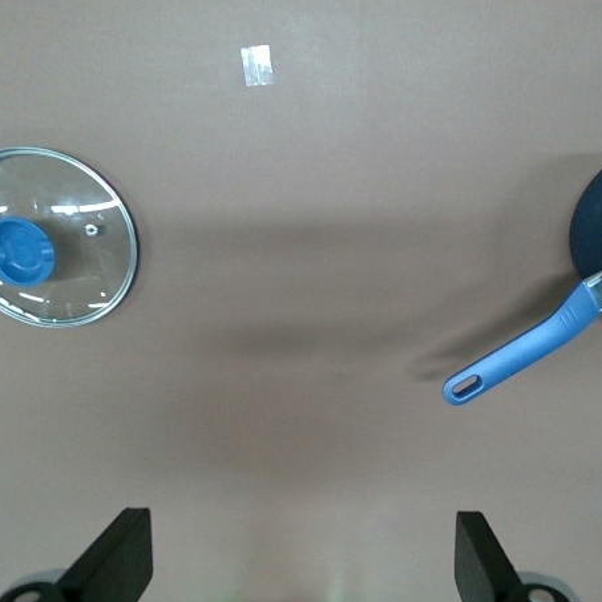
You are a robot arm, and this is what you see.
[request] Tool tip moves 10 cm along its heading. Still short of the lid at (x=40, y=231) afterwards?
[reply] Yes.
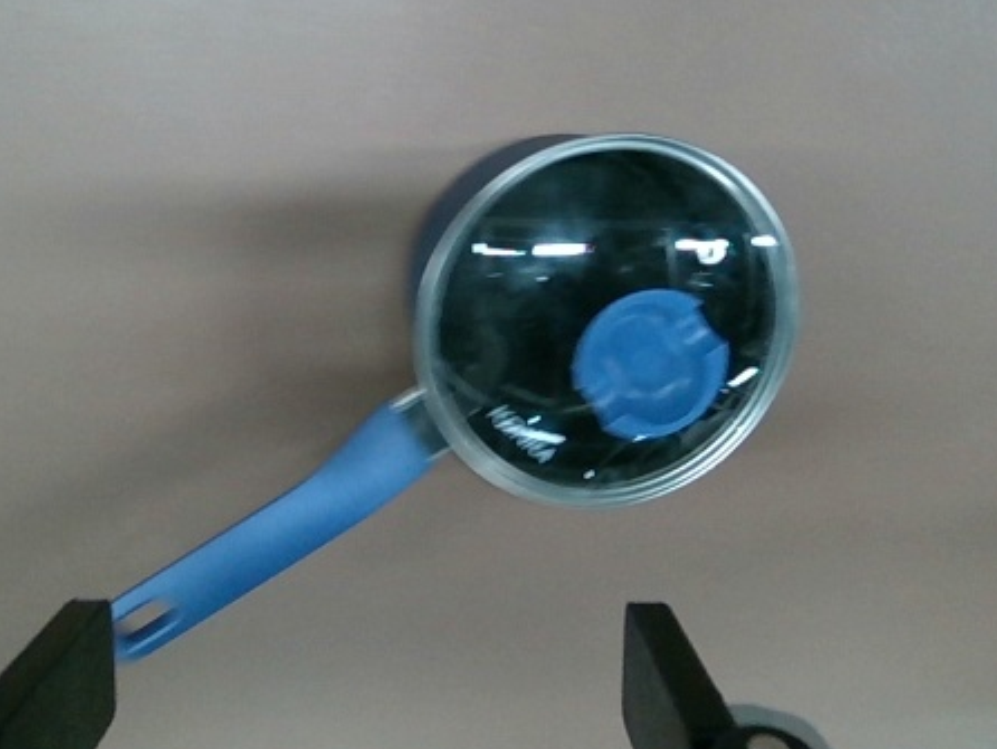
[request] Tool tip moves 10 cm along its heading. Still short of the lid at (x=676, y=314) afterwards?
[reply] Yes.
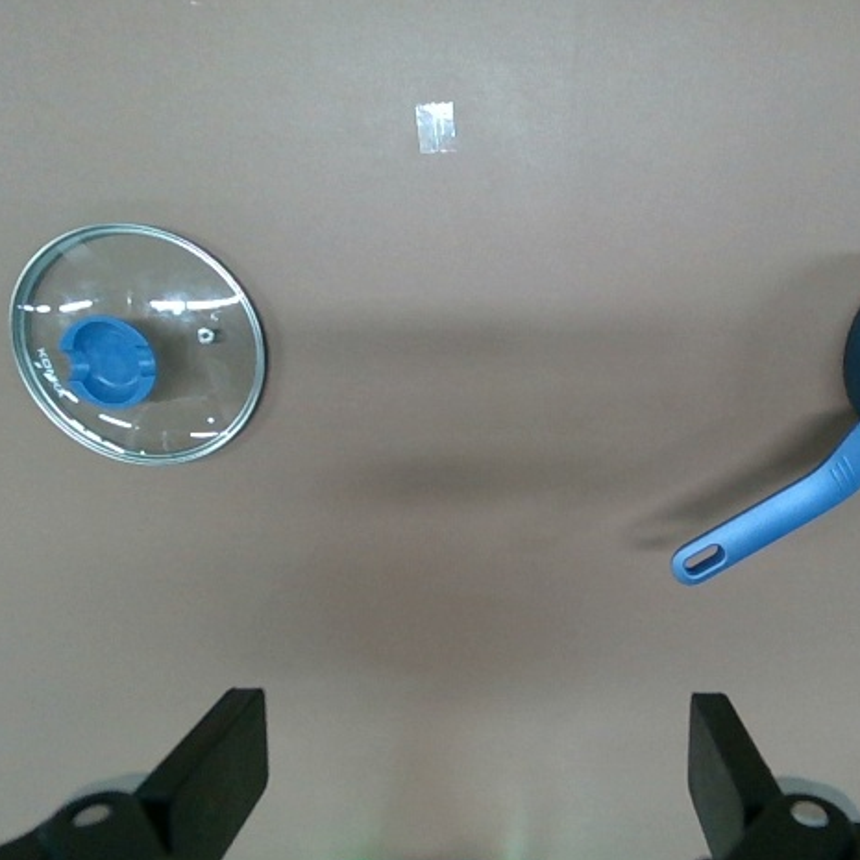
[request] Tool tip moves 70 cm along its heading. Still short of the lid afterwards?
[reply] No.
